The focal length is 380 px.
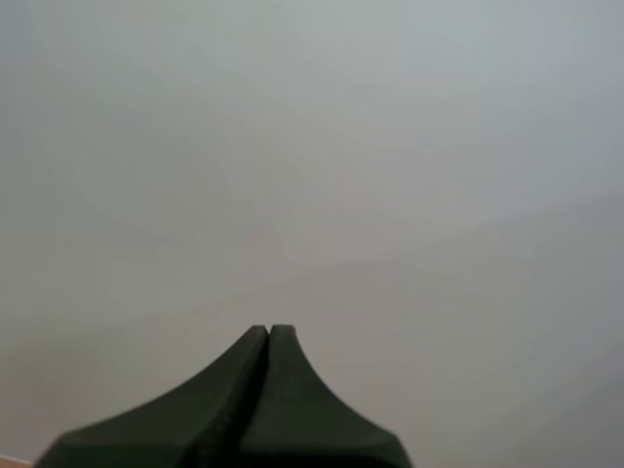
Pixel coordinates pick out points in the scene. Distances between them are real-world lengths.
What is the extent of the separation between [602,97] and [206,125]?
0.968ft

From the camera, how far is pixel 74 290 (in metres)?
0.332

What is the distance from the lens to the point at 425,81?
0.902 feet

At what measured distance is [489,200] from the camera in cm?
30.1

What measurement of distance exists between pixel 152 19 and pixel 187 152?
0.305 ft

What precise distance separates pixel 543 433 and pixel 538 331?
12.8 cm

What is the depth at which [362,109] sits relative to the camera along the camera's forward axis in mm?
280

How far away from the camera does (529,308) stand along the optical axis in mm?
334

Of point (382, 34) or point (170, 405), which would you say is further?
point (382, 34)

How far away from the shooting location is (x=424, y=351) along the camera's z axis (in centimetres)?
35.1

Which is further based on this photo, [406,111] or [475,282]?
[475,282]

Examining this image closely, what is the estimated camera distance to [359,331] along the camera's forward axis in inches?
13.52

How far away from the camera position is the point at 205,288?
32.9 centimetres

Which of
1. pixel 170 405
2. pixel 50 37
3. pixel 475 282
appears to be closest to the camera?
pixel 170 405

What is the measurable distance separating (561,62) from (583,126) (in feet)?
0.166

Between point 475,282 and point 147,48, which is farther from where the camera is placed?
point 475,282

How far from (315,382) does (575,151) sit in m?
0.306

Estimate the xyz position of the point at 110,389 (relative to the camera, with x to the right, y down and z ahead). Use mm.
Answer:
(-202, 151, 372)

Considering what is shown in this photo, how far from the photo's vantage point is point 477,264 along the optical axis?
0.320 metres

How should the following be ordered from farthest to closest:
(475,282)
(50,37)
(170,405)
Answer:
(475,282), (50,37), (170,405)

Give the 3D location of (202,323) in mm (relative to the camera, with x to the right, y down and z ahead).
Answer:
(-102, 77, 342)

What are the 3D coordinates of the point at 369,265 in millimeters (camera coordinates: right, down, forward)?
(46, 23, 321)

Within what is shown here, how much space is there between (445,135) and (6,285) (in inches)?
15.48
